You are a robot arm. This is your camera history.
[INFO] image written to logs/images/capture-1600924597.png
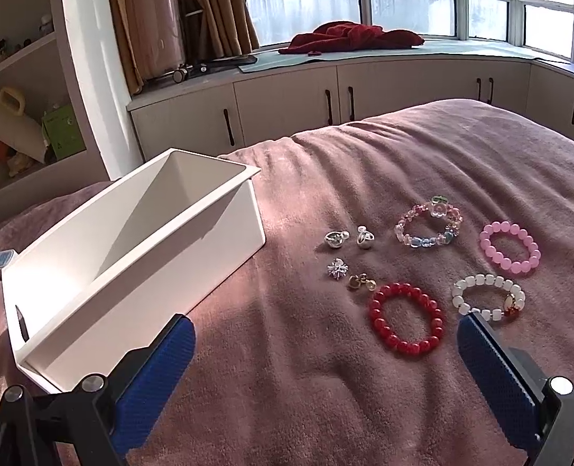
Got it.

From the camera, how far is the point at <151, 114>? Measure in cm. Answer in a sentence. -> The range from the camera to the point at <151, 114> is 94.4 centimetres.
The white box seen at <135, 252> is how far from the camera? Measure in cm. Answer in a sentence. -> The depth at the white box seen at <135, 252> is 24.6 centimetres.
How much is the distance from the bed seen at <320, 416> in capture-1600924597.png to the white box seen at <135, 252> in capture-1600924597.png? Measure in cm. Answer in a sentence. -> A string stretched from the bed seen at <320, 416> in capture-1600924597.png to the white box seen at <135, 252> in capture-1600924597.png would measure 19.0 centimetres.
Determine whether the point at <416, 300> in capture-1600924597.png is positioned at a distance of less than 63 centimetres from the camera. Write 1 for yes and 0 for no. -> 1
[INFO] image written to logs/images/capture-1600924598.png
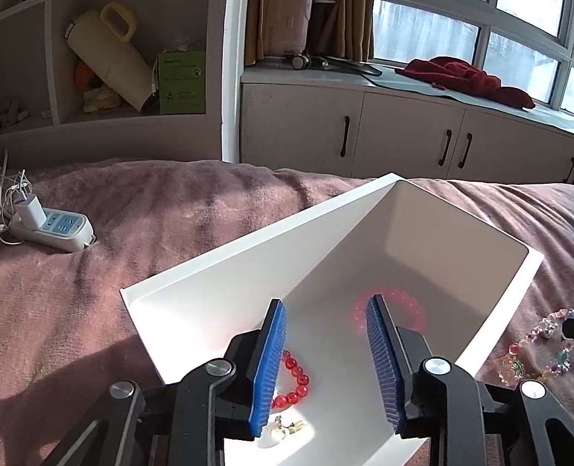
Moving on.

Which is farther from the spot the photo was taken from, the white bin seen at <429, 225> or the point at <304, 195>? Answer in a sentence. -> Out of the white bin seen at <429, 225> and the point at <304, 195>, the one further from the camera is the point at <304, 195>.
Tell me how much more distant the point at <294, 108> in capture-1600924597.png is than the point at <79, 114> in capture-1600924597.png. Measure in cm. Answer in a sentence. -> Measured from the camera, the point at <294, 108> in capture-1600924597.png sits behind the point at <79, 114> in capture-1600924597.png by 45.7 centimetres.
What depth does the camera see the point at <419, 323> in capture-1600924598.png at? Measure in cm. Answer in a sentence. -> The point at <419, 323> in capture-1600924598.png has a depth from the camera of 29.1 centimetres.
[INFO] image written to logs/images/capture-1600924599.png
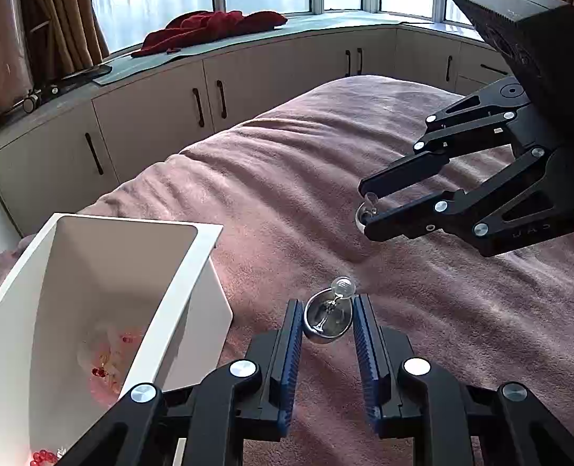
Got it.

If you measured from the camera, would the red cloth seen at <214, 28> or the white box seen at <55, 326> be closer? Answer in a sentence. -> Of the red cloth seen at <214, 28> and the white box seen at <55, 326>, the lower depth value goes to the white box.
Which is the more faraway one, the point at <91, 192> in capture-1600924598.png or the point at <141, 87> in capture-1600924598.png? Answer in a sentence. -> Given the point at <91, 192> in capture-1600924598.png and the point at <141, 87> in capture-1600924598.png, the farther one from the lens is the point at <141, 87> in capture-1600924598.png.
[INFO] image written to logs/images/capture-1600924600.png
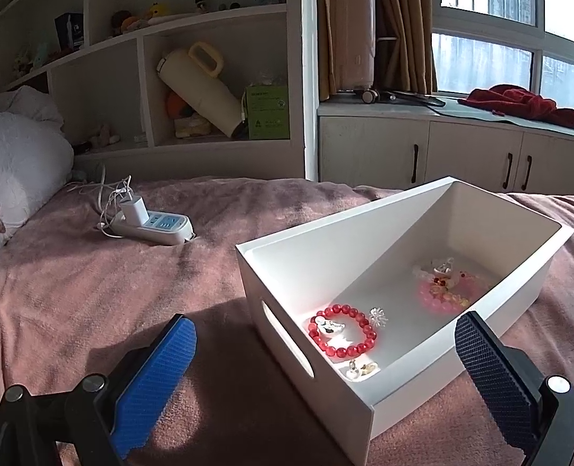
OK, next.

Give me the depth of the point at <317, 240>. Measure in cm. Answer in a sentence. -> Seen from the camera, the point at <317, 240> lies at a depth of 30.5 centimetres.
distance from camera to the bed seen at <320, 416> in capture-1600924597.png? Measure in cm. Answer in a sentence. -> The camera is separated from the bed seen at <320, 416> in capture-1600924597.png by 20.5 centimetres.
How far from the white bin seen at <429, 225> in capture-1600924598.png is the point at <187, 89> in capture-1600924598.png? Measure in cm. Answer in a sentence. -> The actual distance between the point at <187, 89> in capture-1600924598.png and the white bin seen at <429, 225> in capture-1600924598.png is close to 47.3 centimetres.
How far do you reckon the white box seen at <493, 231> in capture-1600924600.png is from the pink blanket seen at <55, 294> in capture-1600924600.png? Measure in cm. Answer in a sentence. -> In the real scene, the white box seen at <493, 231> in capture-1600924600.png and the pink blanket seen at <55, 294> in capture-1600924600.png are separated by 59.6 centimetres, point to point.
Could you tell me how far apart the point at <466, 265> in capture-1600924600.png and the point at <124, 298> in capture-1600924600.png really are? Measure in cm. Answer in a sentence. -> Measured in 3D, the distance from the point at <466, 265> in capture-1600924600.png to the point at <124, 298> in capture-1600924600.png is 43.8 centimetres.
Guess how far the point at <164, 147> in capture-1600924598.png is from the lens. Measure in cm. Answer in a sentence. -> Along the camera's viewing axis, the point at <164, 147> in capture-1600924598.png is 59.3 centimetres out.
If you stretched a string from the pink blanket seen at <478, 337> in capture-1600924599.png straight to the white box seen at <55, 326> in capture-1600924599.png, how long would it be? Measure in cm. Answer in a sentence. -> The 3D distance between the pink blanket seen at <478, 337> in capture-1600924599.png and the white box seen at <55, 326> in capture-1600924599.png comes to 36.4 centimetres.
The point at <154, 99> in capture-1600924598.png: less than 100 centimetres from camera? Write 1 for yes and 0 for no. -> 1
